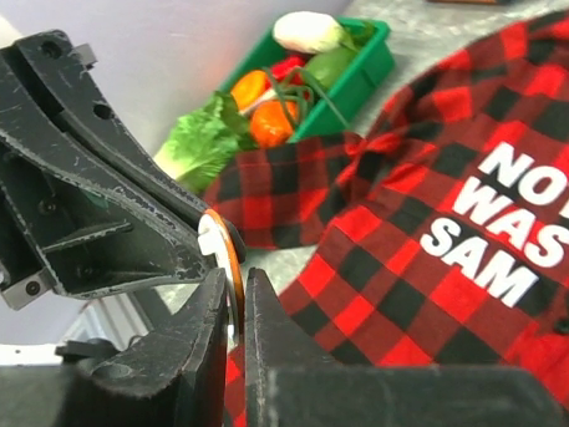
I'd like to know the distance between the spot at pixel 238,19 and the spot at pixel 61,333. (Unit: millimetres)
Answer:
586 millimeters
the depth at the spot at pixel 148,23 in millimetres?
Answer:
687 millimeters
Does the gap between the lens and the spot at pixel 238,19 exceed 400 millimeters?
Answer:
Yes
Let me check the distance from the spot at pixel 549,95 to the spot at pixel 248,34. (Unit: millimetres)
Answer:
462 millimeters
